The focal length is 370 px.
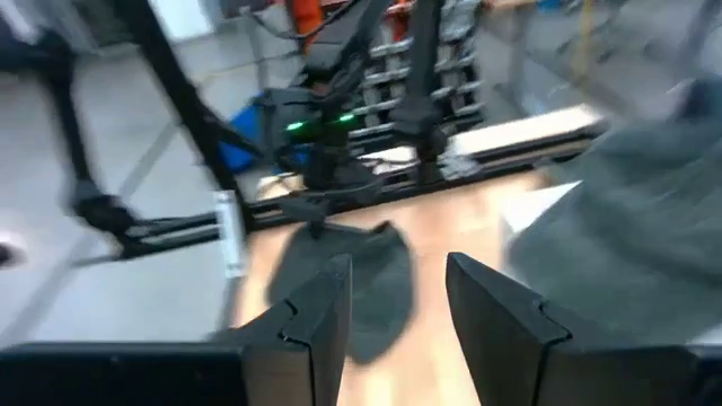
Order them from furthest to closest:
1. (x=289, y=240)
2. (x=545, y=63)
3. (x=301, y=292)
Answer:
(x=545, y=63) → (x=289, y=240) → (x=301, y=292)

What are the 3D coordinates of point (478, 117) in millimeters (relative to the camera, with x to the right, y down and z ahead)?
(747, -561, 2330)

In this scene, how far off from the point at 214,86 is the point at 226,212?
3876mm

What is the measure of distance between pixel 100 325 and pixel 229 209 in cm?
155.9

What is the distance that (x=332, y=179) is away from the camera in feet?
1.659

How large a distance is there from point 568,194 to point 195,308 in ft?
5.683

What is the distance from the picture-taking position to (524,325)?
0.208ft

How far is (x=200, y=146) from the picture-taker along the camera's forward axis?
0.580m

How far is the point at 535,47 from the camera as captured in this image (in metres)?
3.243

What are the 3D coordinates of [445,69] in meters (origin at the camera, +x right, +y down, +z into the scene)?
(0.489, -0.806, 2.150)

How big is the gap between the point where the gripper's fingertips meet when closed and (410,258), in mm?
472

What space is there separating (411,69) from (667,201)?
1.394 ft

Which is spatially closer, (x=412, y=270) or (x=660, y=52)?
(x=412, y=270)

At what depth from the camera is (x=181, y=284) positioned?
181.4 centimetres

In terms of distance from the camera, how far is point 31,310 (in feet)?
6.087

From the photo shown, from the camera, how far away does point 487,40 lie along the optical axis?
362.9 cm

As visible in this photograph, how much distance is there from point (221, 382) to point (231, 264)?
63.7 cm

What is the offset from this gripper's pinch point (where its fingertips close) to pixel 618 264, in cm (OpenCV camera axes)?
(17.8, 2.5, 15.5)

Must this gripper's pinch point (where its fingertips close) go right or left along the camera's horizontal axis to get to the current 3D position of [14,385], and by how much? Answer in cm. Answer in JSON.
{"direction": "left", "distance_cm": 4.5}

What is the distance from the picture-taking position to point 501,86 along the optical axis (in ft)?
9.244

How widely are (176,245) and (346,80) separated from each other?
0.497 meters

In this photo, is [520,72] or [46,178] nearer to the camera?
[520,72]

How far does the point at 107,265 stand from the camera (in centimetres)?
204.2

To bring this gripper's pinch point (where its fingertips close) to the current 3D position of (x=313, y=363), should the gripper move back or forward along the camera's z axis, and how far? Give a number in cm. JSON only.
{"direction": "back", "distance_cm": 5.0}

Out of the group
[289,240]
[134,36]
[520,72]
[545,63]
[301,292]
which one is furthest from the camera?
[545,63]

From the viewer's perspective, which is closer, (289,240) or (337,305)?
(337,305)

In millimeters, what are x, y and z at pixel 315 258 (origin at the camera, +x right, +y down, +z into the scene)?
(-79, 90, 613)
